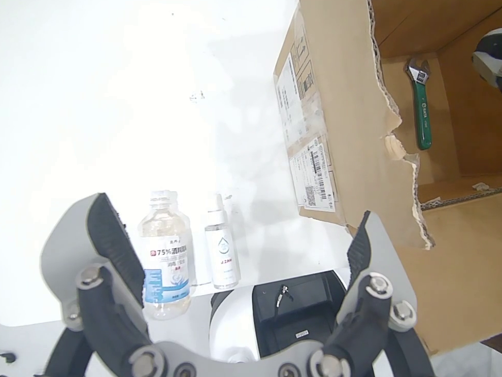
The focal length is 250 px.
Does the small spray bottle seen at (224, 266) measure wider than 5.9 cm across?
No
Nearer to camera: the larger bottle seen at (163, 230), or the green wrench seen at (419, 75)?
The larger bottle
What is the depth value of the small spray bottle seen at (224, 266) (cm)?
~36.1 cm
